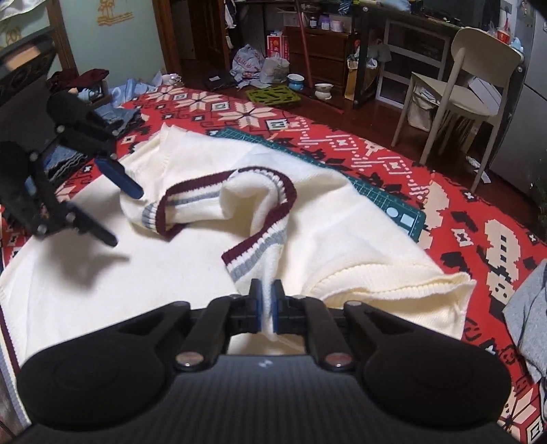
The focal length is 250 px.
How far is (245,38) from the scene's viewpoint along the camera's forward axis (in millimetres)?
2027

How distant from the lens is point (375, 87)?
1565 mm

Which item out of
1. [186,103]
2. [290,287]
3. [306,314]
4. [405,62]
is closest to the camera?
[306,314]

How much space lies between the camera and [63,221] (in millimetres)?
148

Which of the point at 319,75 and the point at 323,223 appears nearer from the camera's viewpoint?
the point at 323,223

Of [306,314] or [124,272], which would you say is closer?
[306,314]

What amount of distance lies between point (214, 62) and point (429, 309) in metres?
2.673

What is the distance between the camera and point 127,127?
0.376 meters

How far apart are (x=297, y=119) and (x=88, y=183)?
32.9 cm

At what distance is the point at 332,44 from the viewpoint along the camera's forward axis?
53.46 inches

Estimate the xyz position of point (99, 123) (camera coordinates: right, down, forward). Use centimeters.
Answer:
(-15.8, -9.6, 19.2)

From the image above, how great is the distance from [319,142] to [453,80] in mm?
765

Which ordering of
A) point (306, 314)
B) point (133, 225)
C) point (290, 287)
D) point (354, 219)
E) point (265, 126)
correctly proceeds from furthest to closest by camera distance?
point (265, 126) → point (133, 225) → point (354, 219) → point (290, 287) → point (306, 314)

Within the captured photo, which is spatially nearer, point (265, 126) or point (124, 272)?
point (124, 272)

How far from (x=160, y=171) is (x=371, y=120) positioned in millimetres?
1492

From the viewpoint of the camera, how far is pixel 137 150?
327 mm

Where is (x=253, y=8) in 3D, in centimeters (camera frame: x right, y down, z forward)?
(-9.8, -203.6, 175.0)

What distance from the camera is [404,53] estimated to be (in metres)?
1.238

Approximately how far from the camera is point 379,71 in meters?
1.418

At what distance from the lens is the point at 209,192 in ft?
0.653

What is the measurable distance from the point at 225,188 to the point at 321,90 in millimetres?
1703

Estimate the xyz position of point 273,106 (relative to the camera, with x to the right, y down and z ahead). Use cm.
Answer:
(5.8, -72.6, 144.7)

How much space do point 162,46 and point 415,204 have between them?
1996 mm
